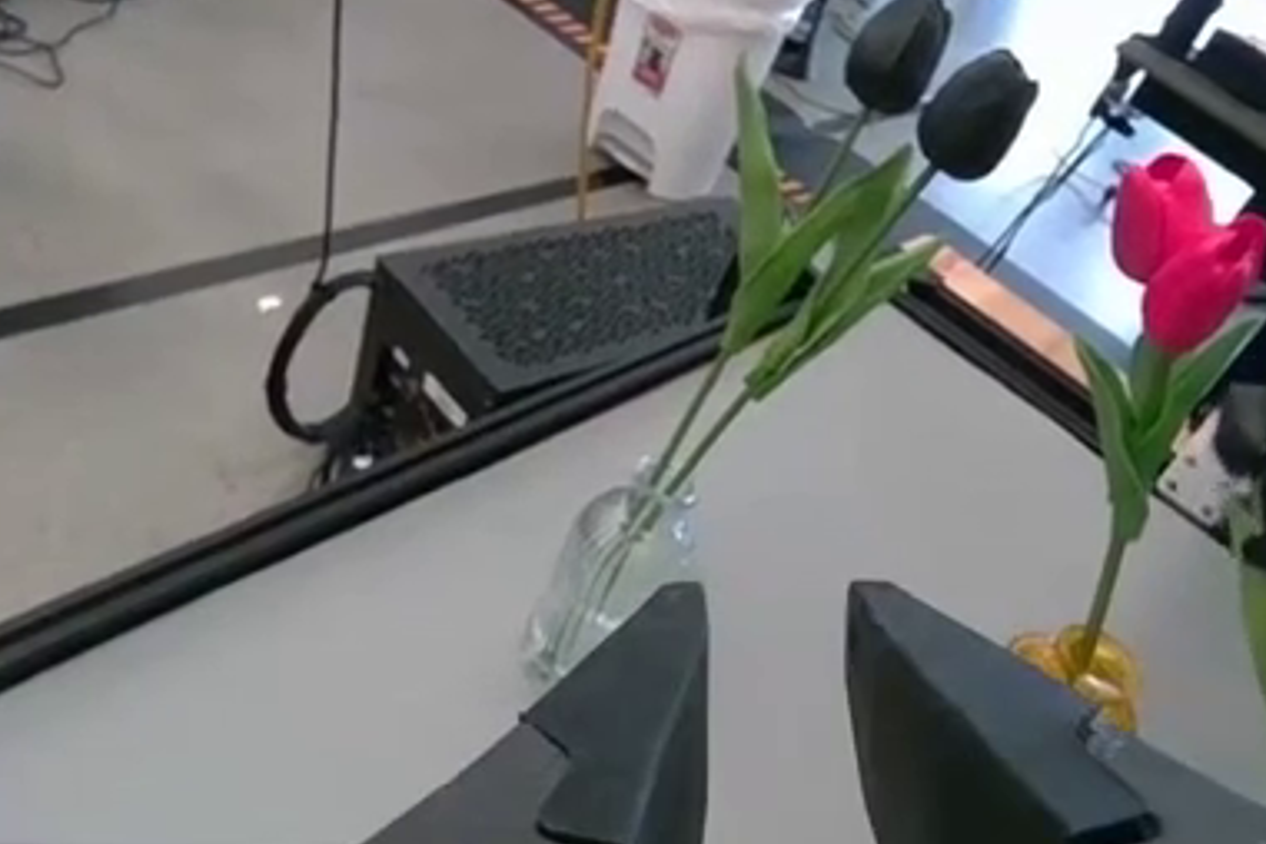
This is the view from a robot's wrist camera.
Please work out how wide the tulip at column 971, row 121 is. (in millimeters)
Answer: ~41 mm
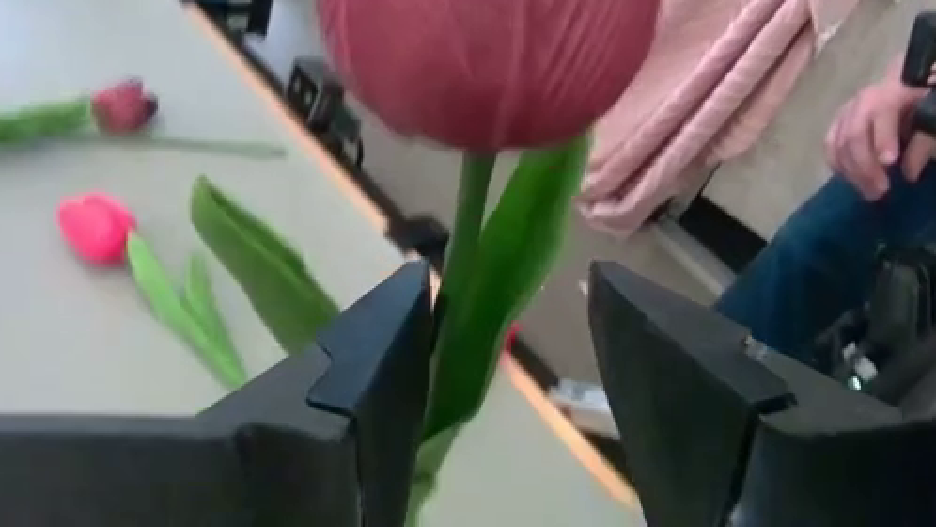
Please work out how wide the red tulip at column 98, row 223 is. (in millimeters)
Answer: ~40 mm
